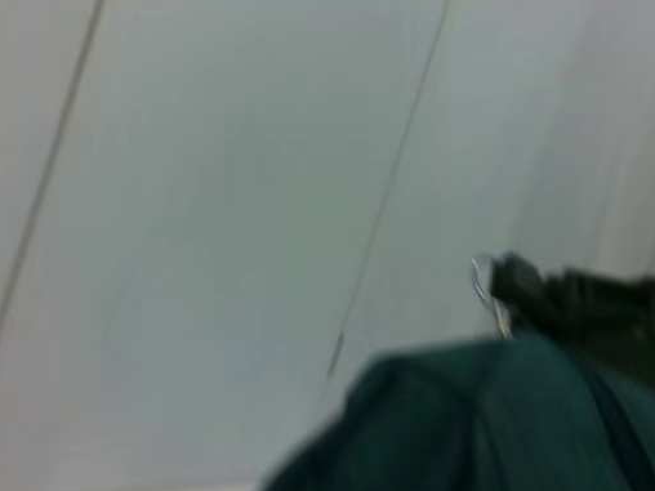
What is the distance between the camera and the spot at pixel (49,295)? 478 millimetres.
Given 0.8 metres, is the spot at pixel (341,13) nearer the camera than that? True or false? True.
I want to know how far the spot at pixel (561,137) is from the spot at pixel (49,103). 754 millimetres.
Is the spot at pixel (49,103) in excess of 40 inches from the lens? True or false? False.
